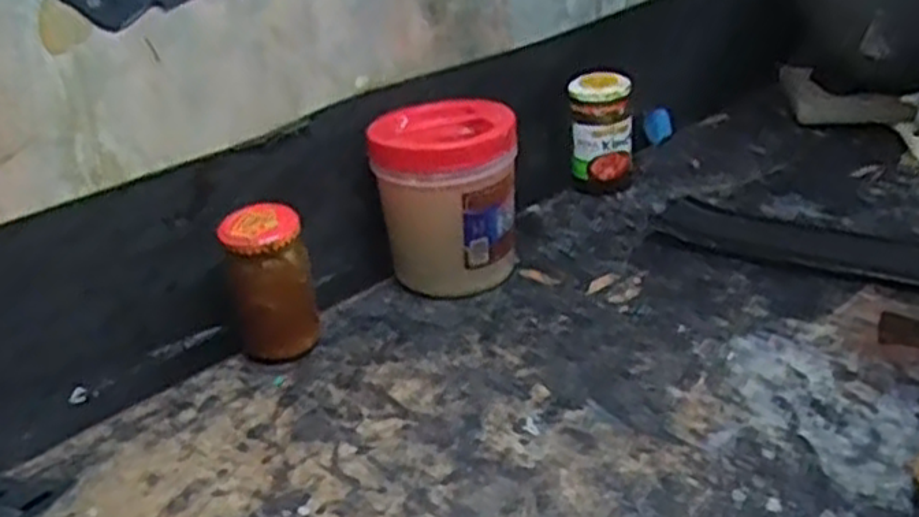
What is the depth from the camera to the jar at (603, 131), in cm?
88.3
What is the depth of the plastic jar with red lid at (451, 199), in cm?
76.7
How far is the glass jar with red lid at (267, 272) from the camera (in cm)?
69.5
